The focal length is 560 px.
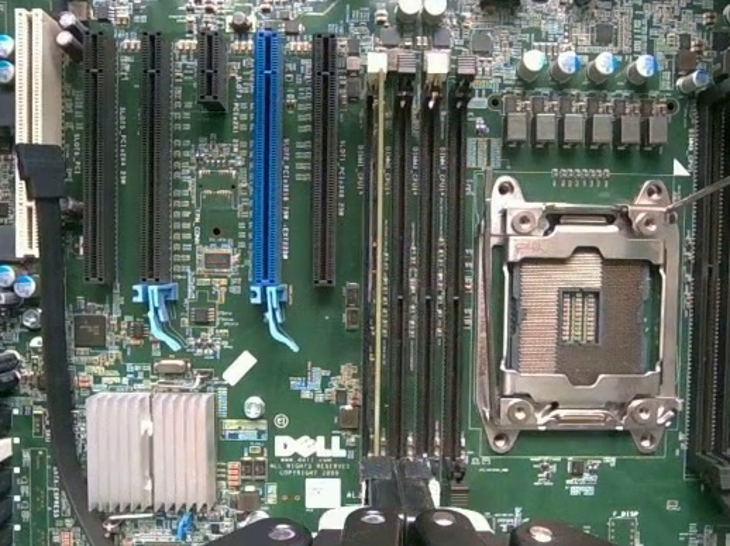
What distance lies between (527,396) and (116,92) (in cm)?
19.0

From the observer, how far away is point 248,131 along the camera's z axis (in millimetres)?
207

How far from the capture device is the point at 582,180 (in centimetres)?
21.0

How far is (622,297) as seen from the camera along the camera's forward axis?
20.9cm

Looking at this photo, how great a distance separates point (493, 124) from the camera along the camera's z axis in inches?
8.25

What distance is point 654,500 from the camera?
212 millimetres

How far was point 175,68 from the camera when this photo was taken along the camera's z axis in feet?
0.68

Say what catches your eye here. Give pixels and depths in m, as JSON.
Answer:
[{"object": "thin pale strip", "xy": [379, 268], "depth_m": 0.185}, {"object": "socket", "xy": [582, 311], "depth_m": 0.209}]

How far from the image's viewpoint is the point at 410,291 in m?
0.21

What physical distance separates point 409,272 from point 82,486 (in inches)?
5.73

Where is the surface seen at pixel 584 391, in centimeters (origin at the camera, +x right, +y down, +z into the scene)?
(8.2, 4.4, 20.6)

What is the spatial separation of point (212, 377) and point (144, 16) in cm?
13.7

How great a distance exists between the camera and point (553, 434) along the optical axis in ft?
0.69

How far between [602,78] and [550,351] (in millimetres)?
103

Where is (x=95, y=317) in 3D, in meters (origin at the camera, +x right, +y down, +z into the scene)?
(-0.101, 0.017, 0.205)
